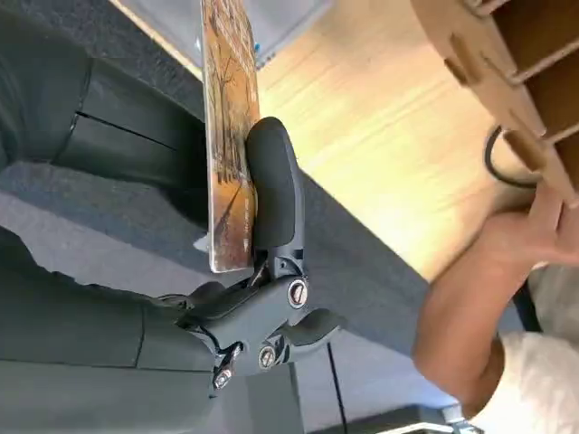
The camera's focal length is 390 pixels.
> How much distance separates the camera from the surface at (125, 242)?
~145.3 cm.
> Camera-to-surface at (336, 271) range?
~191.2 cm.
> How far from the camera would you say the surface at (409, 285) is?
~215.7 cm.
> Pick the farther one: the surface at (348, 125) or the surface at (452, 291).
The surface at (452, 291).
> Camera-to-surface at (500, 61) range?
~13.0 cm.
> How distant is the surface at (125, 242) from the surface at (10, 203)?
~40.3 cm.
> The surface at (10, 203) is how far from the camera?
~119.9 cm.
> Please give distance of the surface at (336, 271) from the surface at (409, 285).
~49.6 cm.
